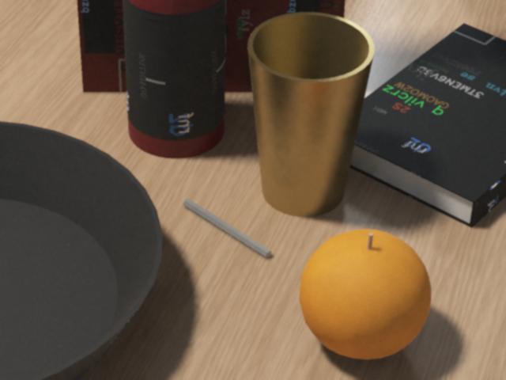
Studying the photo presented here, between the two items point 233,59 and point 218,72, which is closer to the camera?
point 218,72

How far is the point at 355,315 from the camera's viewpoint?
0.760 m

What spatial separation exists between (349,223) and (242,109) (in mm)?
138

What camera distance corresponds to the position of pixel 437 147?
0.924 meters

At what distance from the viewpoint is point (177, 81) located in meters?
0.904

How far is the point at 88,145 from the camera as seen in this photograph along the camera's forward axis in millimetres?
878

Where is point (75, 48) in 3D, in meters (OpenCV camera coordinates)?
(-0.130, -0.103, 1.042)

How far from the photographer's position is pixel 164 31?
0.880 meters

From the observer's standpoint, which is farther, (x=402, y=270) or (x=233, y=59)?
(x=233, y=59)

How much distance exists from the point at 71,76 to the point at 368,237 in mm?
330

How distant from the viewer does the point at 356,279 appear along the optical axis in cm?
76.2

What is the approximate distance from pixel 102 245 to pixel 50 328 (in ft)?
0.248

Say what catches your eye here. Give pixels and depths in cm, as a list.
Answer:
- cup (307, 109): 83.5 cm

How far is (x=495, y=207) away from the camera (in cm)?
91.1

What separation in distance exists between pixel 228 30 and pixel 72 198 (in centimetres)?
17.2

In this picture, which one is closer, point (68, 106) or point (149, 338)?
point (149, 338)

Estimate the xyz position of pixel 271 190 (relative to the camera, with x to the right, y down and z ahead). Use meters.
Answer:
(0.012, 0.000, 0.895)

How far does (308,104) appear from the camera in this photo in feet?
2.730
